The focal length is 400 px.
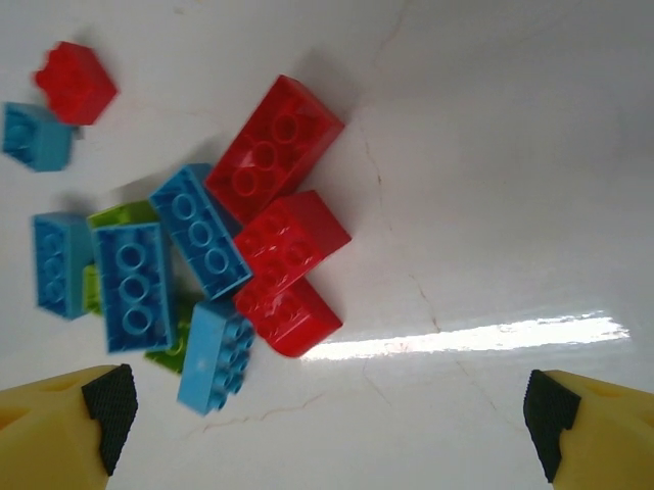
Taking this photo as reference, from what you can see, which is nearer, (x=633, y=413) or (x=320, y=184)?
(x=633, y=413)

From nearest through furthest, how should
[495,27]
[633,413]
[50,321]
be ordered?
[633,413]
[495,27]
[50,321]

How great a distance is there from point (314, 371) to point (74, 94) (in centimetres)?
20.2

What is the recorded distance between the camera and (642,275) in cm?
15.6

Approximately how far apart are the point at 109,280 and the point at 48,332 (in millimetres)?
151

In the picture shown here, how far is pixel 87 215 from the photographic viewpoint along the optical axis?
26.0 cm

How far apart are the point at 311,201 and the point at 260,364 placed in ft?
0.350

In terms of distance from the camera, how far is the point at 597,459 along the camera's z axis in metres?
0.071

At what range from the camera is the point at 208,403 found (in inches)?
8.50

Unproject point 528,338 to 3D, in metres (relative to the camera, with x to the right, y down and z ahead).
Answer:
(0.090, 0.041, 0.176)

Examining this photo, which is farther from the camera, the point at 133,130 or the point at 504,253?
the point at 133,130

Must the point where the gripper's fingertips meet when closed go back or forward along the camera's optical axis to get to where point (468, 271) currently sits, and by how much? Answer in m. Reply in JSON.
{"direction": "forward", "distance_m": 0.086}

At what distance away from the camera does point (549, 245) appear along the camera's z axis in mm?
166

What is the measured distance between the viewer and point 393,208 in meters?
0.186

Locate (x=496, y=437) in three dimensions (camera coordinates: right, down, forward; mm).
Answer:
(82, 93, 192)

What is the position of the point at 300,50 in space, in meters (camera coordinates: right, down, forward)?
(-0.011, -0.091, 0.186)

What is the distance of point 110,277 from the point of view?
0.203 m

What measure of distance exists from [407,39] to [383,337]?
0.138 m

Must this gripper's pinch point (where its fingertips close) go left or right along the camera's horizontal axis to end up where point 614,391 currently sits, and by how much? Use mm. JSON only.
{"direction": "right", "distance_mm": 56}

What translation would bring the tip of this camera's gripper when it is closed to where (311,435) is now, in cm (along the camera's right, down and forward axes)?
(-0.9, 7.7, 13.8)

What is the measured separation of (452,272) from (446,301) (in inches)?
0.58

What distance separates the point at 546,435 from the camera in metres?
0.087

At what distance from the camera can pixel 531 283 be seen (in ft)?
0.561

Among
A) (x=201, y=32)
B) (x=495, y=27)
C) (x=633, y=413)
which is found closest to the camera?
(x=633, y=413)

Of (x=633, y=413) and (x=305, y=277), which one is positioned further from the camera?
(x=305, y=277)

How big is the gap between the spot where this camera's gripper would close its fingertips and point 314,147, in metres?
0.108

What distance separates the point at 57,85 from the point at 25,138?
44 mm
